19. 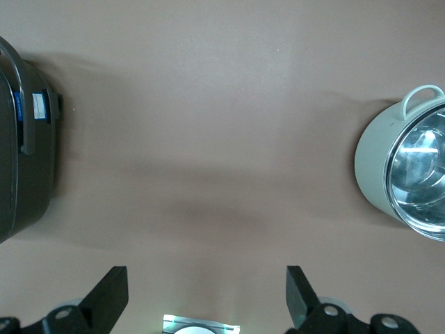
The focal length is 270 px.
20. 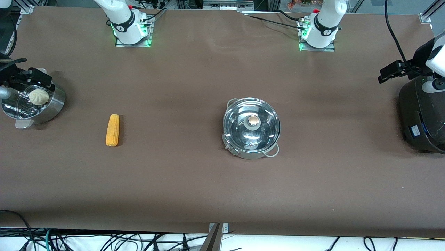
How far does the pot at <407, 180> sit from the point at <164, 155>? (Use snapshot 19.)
51.1 cm
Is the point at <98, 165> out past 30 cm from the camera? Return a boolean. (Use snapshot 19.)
True
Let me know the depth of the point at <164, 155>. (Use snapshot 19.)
58.3 cm
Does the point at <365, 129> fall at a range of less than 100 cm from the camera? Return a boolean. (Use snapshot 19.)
True
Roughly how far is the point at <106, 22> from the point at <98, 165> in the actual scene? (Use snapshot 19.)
29.2 cm
